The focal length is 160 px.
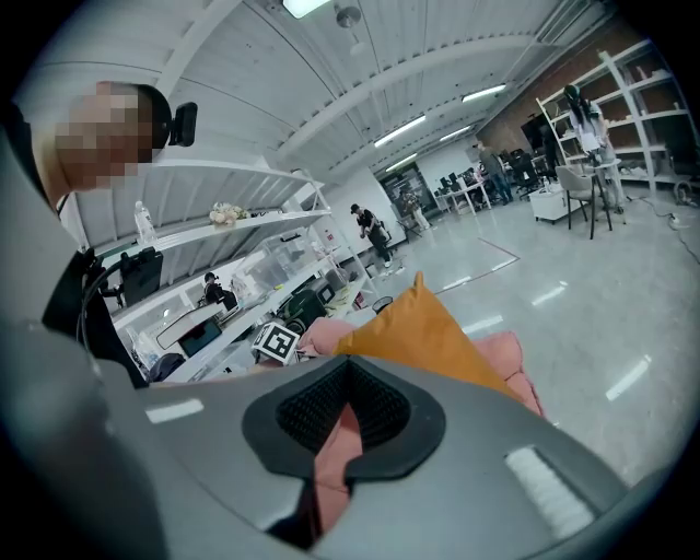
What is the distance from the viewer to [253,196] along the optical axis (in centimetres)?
132.5

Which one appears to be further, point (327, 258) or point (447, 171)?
point (447, 171)

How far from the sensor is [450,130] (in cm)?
362.9

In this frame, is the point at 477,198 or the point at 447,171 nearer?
the point at 477,198

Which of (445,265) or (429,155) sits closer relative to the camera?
(445,265)

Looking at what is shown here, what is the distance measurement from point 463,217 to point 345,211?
3447mm

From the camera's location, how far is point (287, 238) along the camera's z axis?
1033mm

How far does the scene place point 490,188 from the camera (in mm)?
3275

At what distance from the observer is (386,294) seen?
2537 millimetres

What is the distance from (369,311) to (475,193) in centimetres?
429.4

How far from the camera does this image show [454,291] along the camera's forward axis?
1.681 meters

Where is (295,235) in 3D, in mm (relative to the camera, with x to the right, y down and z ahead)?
(-384, -258, 1103)

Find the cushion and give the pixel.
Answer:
(432, 335)

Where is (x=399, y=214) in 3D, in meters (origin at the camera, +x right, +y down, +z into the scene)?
(1.590, -1.892, 5.121)

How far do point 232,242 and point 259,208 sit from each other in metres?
0.889

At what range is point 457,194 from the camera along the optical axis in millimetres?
3716

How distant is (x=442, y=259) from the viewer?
99.14 inches

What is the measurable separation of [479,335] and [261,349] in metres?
1.428
